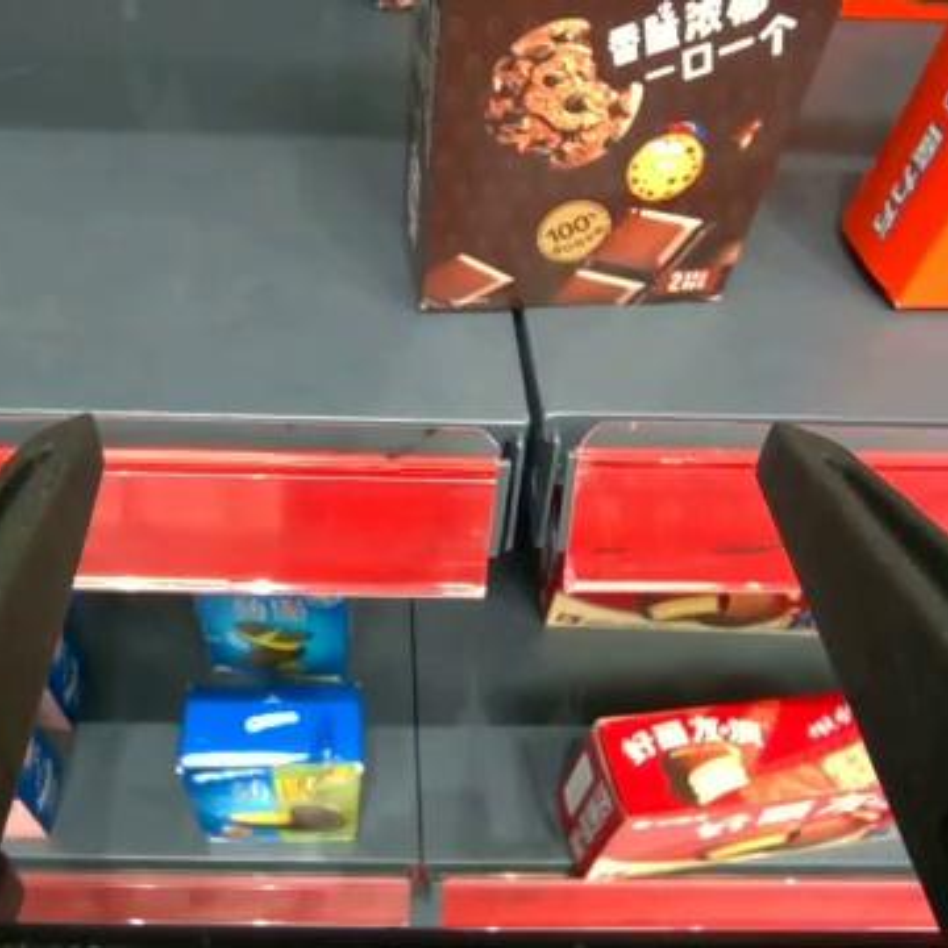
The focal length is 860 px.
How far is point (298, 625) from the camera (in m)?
0.563
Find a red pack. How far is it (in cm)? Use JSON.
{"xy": [722, 780], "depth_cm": 47.6}
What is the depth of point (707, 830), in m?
0.492
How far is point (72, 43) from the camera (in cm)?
35.3
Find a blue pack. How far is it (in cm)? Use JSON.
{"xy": [269, 738], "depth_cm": 46.9}
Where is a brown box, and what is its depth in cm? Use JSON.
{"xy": [604, 106], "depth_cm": 20.6}
